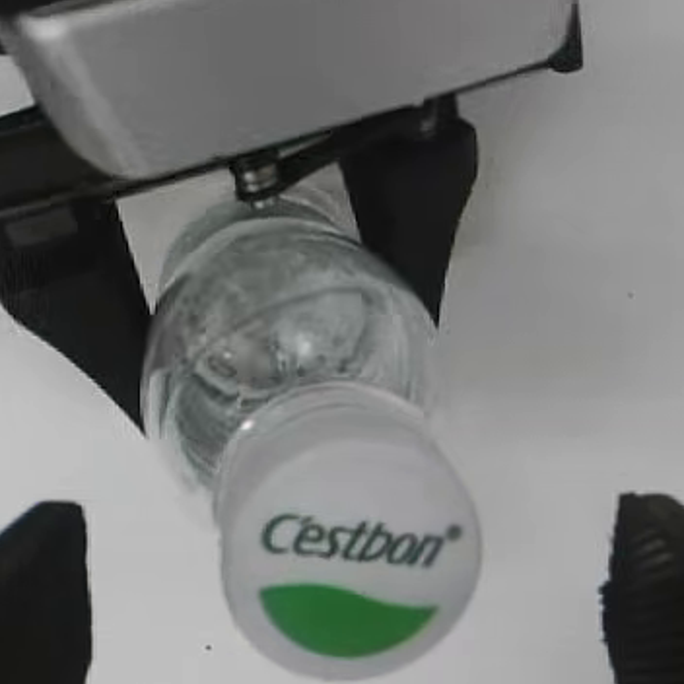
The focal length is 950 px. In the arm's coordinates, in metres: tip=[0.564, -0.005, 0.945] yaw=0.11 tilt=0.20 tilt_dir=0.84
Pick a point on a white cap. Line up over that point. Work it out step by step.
White cap: pixel (346, 556)
Going straight down, the gripper lands at: (357, 572)
Error right in the image ≈ -0.003 m
Error up in the image ≈ 0.007 m
Image right, in the arm's axes = (cos(yaw), sin(yaw)) = (cos(0.11), sin(0.11)) = (0.994, 0.110)
Image up, in the arm's axes = (-sin(yaw), cos(yaw)) = (-0.110, 0.994)
Move = error right · image right + error up · image up = -0.003 · (0.994, 0.110) + 0.007 · (-0.110, 0.994) = (-0.004, 0.007) m
Target = tip + move = (0.564, -0.005) + (-0.004, 0.007) = (0.560, 0.002) m
Length of the move = √((-0.004)² + 0.007²) = 0.008 m
Lined up to begin with (within 0.02 m)? 0.008 < 0.02, so yes
